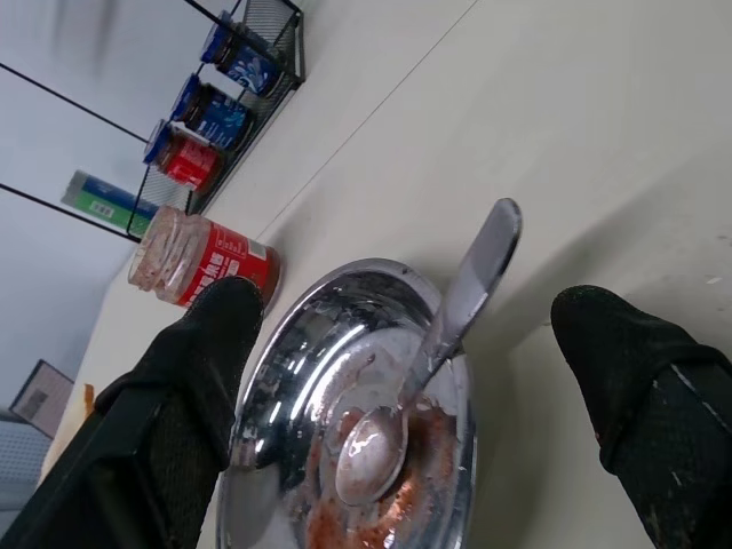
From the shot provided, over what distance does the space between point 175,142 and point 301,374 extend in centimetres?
41.9

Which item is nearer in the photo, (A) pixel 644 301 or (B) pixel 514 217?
(B) pixel 514 217

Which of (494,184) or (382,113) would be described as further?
(382,113)

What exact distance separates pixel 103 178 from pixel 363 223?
69.6cm

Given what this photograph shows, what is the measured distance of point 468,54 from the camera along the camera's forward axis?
22.7 cm

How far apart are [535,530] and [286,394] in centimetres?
13.5

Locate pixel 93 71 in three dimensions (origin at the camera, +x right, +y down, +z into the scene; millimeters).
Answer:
(-379, -289, 628)

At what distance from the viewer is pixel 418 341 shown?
0.540 feet

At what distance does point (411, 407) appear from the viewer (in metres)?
0.144

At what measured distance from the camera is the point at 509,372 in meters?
0.133

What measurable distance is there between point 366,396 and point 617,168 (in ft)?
0.393

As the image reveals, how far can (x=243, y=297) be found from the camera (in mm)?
96

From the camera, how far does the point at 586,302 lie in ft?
0.293

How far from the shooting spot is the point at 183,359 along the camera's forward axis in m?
0.069

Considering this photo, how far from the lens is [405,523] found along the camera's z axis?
0.135 m

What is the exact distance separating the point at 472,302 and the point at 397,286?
0.067m

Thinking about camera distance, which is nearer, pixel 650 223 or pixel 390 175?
pixel 650 223

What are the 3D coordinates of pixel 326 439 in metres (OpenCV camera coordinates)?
(-0.015, 0.070, 0.192)

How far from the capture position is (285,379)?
21.9 centimetres

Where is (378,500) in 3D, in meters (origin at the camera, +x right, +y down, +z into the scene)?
(0.006, 0.076, 0.151)

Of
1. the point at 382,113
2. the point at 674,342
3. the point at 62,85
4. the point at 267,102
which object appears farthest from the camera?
the point at 62,85

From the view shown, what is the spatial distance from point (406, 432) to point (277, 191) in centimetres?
27.1

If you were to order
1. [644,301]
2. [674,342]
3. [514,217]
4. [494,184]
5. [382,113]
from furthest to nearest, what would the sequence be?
[382,113] → [494,184] → [644,301] → [514,217] → [674,342]
